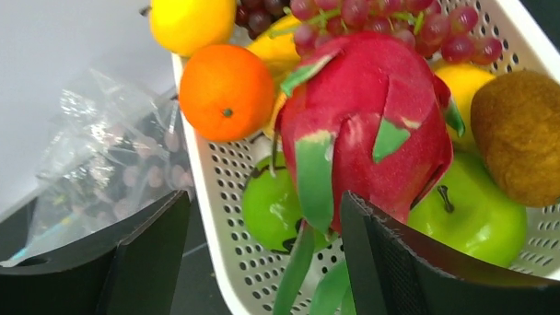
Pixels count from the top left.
<question>camera frame (x forward, y right, z up): where is the food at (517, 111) relative to the fingertip point, in centimetres?</question>
<answer>(1.5, 11.7, 4.0)</answer>
